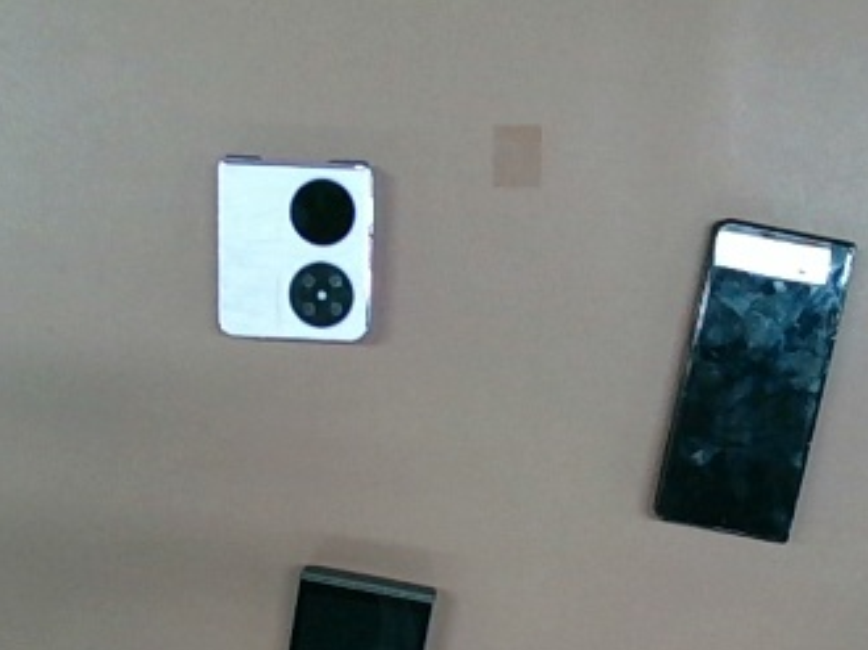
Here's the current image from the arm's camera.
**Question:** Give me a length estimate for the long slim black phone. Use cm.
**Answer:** 15.7 cm

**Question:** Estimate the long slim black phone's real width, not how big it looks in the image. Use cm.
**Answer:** 7.5 cm

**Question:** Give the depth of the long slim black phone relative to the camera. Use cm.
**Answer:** 52.4 cm

